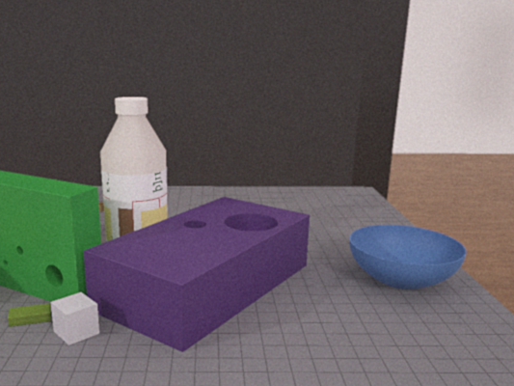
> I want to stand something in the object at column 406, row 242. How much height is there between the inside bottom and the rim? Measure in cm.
3.2 centimeters
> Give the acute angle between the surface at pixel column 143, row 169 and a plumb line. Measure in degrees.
0°
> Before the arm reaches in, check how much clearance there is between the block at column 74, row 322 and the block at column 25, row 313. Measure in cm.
1.5 centimeters
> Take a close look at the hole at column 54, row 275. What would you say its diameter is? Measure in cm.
2.1 centimeters
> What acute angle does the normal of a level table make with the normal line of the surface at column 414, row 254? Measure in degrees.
44°
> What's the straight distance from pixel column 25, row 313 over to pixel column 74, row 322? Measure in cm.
5.6 centimeters
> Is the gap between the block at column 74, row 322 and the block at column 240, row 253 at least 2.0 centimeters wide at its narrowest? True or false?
false
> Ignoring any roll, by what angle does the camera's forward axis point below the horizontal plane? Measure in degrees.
16°
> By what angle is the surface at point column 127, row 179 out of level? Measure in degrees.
90°
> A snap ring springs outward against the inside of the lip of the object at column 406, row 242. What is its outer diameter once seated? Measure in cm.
10.0 centimeters
